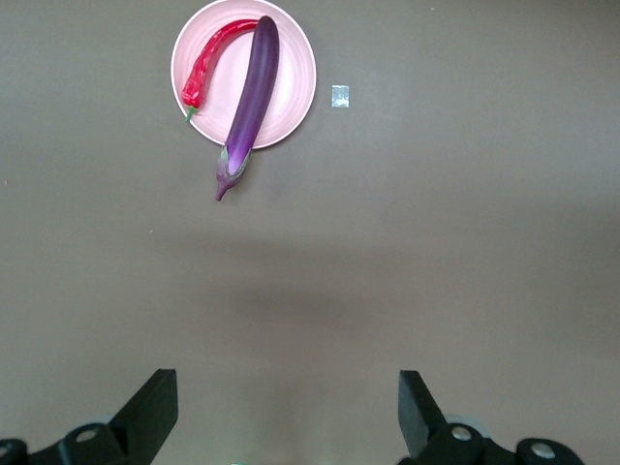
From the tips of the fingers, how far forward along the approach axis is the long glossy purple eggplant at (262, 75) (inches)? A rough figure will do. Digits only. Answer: 14
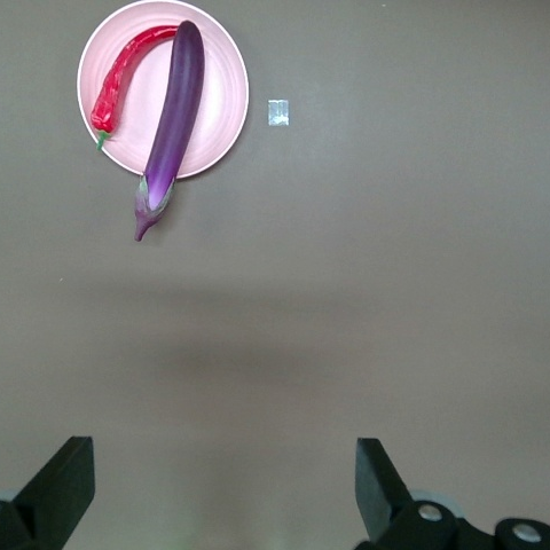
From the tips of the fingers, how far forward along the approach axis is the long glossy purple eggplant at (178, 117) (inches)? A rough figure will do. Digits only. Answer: 14
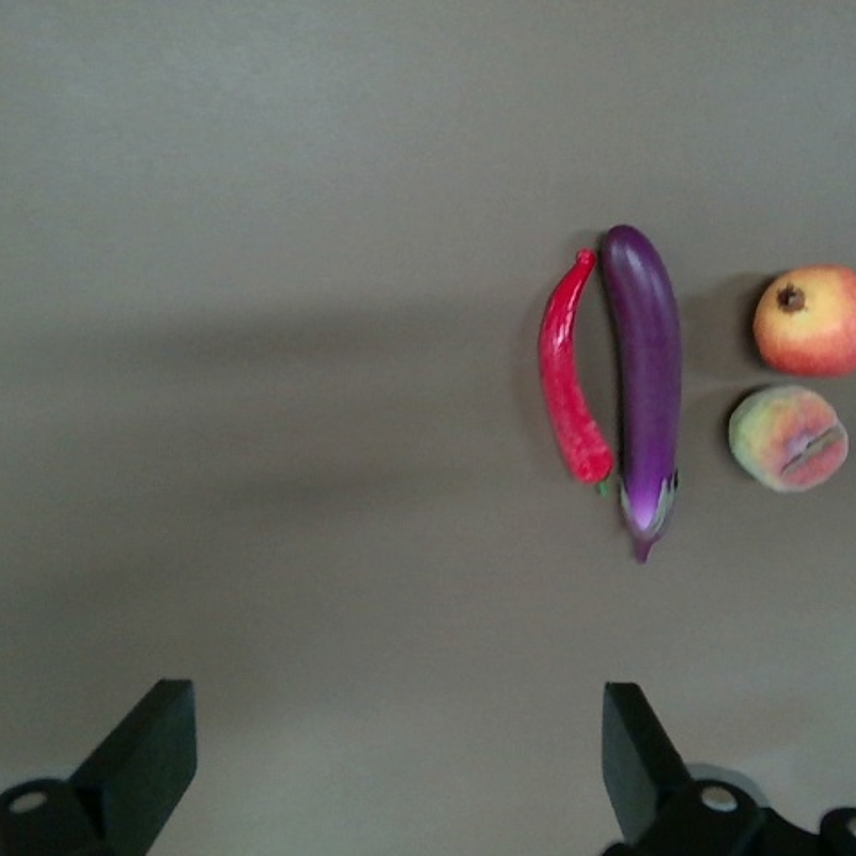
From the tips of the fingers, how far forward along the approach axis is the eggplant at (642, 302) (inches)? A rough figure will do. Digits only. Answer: 12
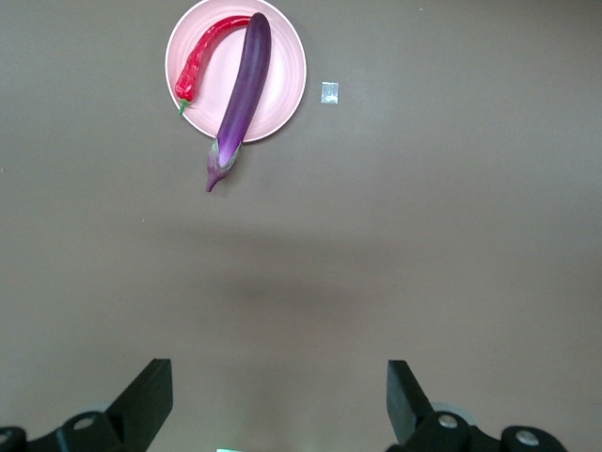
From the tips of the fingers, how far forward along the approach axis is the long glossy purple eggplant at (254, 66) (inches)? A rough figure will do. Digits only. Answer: 14
